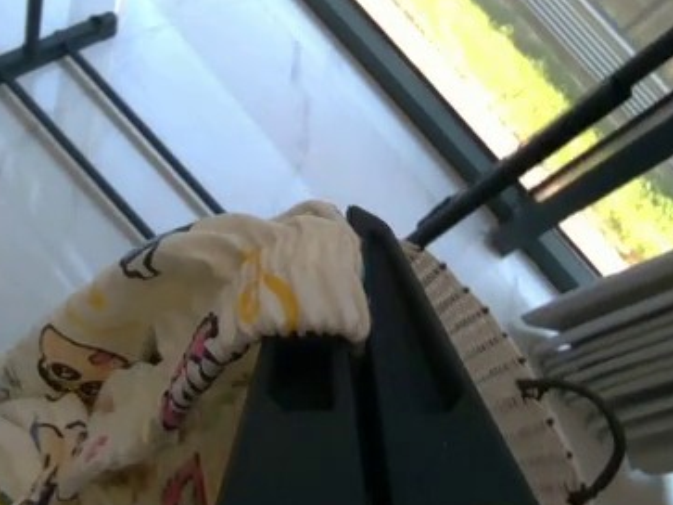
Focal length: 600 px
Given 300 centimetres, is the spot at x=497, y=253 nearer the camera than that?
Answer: yep
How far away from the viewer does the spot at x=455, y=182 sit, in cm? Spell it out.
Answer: one hundred forty-three centimetres
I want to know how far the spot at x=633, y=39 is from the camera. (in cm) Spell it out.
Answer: one hundred ten centimetres
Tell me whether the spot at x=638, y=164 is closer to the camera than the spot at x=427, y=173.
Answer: yep
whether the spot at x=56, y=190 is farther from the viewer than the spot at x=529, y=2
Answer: nope
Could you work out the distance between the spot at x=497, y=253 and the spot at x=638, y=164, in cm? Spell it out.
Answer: thirty-eight centimetres
